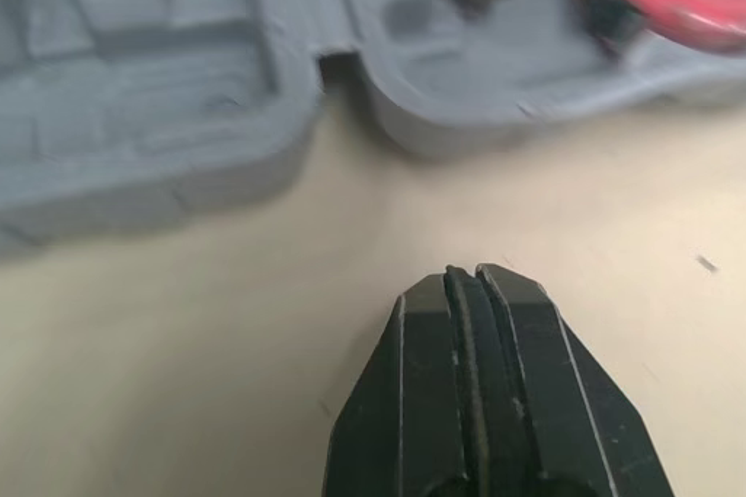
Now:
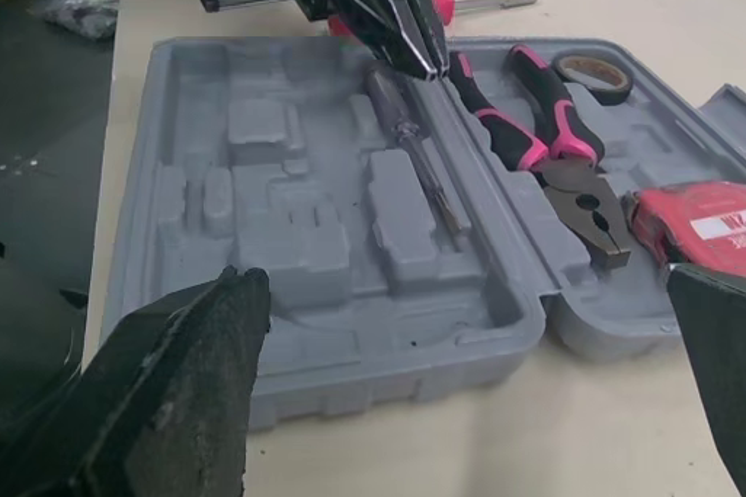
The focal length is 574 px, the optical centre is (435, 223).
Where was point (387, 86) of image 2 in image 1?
out of view
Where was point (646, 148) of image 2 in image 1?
out of view
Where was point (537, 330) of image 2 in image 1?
[293, 116]
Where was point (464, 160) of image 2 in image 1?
out of view
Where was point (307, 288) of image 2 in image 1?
out of view
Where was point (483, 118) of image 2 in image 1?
out of view
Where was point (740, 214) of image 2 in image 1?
out of view
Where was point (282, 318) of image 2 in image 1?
out of view
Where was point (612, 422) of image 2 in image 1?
[433, 254]
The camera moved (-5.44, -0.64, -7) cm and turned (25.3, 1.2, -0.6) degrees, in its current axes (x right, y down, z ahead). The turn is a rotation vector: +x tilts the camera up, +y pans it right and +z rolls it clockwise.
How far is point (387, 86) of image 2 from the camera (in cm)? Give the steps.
In image 1: out of view, so can't triangulate
Depth by eye ≈ 26.9 cm
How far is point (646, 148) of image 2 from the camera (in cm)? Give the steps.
In image 1: out of view, so can't triangulate
Depth by eye ≈ 26.2 cm
